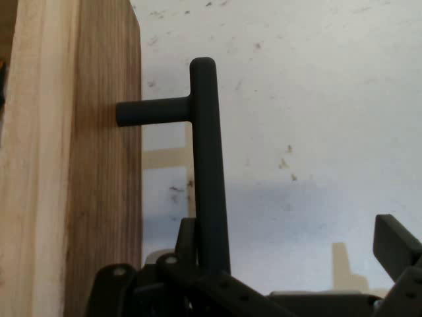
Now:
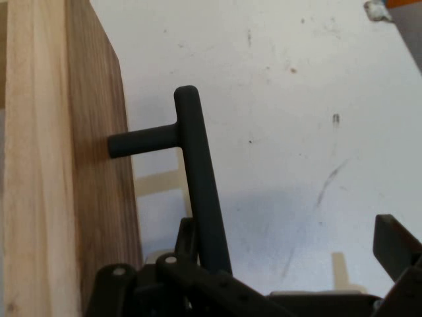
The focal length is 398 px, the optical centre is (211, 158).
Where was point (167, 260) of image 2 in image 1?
on the gripper
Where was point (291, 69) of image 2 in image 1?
out of view
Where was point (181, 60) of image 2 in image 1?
[353, 13]
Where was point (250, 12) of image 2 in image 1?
out of view
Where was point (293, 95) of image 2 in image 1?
out of view
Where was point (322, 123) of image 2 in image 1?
out of view
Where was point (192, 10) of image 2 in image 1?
out of view
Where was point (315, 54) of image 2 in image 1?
out of view
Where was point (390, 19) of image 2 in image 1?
out of view
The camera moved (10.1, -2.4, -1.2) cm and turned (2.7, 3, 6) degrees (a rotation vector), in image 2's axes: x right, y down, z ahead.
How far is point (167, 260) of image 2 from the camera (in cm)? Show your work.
Same point in image 1: it moves with the camera, so can't triangulate
Depth by eye ~ 12.8 cm
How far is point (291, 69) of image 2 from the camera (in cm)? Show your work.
Same point in image 1: out of view, so can't triangulate
Depth by eye ~ 30.4 cm
